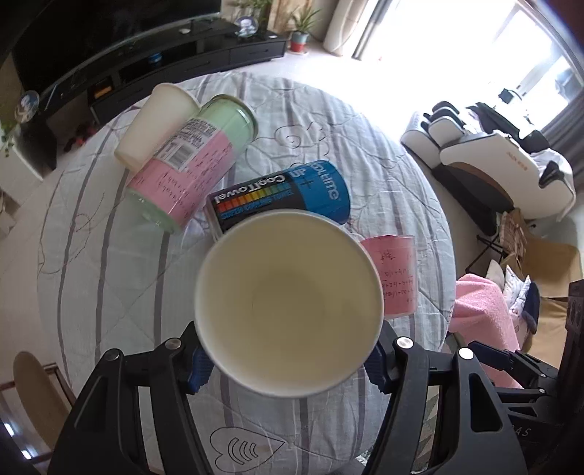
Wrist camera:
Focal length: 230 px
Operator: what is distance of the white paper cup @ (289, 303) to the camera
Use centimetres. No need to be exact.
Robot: 9 cm.
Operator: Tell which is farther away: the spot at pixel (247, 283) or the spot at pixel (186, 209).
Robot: The spot at pixel (186, 209).
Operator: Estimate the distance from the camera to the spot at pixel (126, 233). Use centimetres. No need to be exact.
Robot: 18 cm.
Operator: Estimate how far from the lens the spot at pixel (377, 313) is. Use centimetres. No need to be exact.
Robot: 8 cm.
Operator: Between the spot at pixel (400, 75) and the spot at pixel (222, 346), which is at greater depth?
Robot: The spot at pixel (400, 75).
